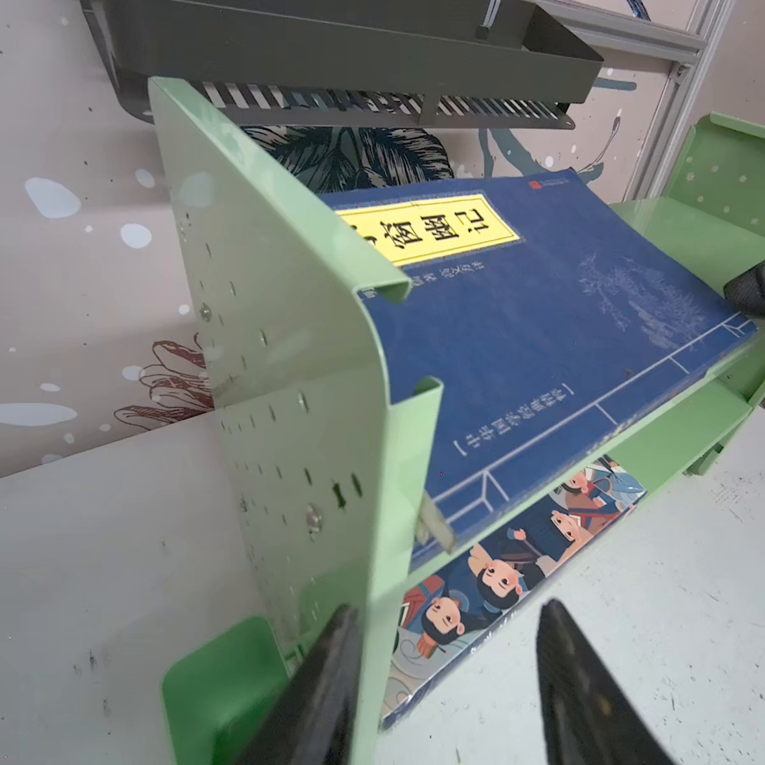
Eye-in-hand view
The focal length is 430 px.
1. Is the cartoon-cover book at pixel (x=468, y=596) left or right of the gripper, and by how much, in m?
right by 0.015 m
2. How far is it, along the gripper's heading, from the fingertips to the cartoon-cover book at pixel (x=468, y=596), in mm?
108 mm
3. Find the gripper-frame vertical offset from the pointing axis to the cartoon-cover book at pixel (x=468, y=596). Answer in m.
down by 0.133 m
